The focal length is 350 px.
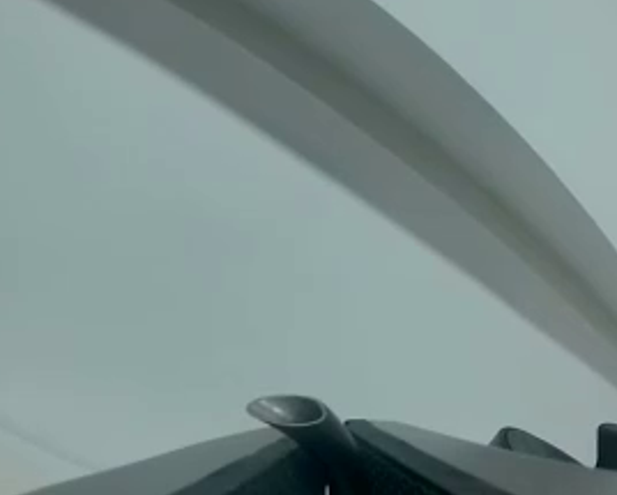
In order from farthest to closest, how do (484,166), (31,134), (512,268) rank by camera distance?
1. (512,268)
2. (484,166)
3. (31,134)

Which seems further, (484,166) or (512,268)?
(512,268)

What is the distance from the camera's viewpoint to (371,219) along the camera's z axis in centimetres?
55.3

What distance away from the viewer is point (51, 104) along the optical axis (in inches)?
16.20

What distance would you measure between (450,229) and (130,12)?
25.03 inches

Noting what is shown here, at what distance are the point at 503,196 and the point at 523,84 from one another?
236 millimetres

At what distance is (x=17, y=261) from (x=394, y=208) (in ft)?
1.874

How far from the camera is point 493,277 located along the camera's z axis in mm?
634

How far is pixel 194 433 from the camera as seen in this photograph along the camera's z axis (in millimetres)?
472

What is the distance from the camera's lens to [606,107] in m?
0.515

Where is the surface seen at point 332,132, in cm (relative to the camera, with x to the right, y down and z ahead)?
(3.7, -18.2, 53.3)

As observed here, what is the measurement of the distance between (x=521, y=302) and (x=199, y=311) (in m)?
0.636

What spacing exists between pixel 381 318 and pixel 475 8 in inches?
19.82

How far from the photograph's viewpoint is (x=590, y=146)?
0.491 m

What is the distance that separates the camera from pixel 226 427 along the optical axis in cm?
48.6

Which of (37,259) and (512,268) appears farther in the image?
(512,268)

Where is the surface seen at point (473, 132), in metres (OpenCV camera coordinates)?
(0.255, -0.182, 0.495)

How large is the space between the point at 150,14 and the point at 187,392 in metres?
0.562

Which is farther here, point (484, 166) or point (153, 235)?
point (484, 166)

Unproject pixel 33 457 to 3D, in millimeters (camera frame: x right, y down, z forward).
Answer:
(-402, 299, 386)

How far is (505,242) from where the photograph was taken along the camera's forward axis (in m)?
0.643

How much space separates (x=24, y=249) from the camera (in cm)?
40.5

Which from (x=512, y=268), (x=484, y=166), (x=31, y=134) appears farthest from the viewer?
(x=512, y=268)
